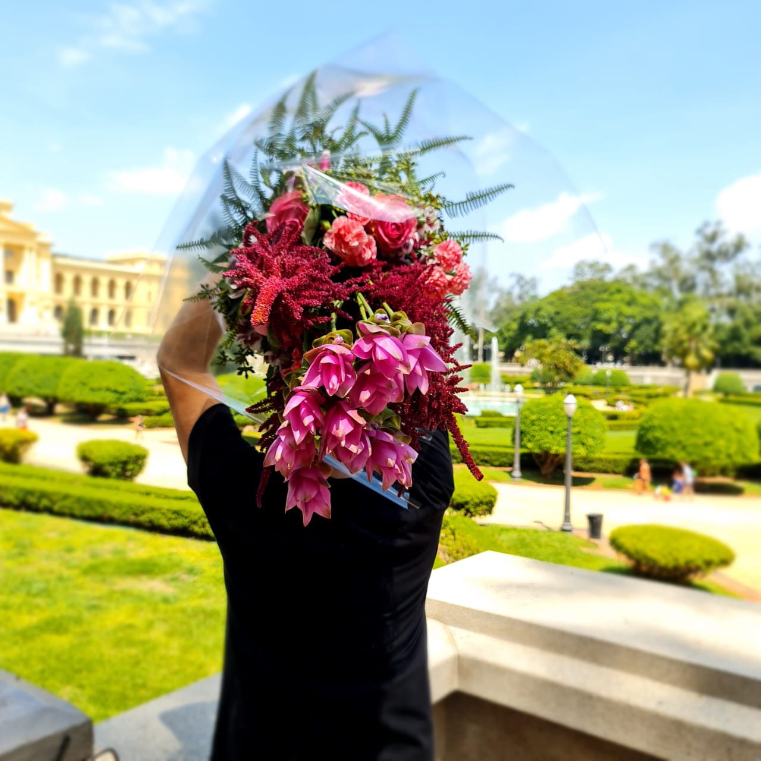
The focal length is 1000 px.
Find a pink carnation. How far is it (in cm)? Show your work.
Pixel: (350, 242)
Endpoints: (332, 225), (371, 261)
Size in the image = sqrt((371 - 332)^2 + (261 - 225)^2) = 53 px
Actual size ≈ 7.5 cm
Depth = focal length * actual size / size in the image = 1000 * 7.5 / 53 = 141.5 cm
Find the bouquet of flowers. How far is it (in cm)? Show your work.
Pixel: (342, 295)
Endpoints: (312, 78), (327, 516)
Size in the image = sqrt((327 - 312)^2 + (516 - 78)^2) = 438 px
Actual size ≈ 61.3 cm
Depth = focal length * actual size / size in the image = 1000 * 61.3 / 438 = 140.0 cm
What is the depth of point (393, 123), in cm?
148.5
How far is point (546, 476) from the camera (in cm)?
172.8
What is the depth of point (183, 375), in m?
1.610
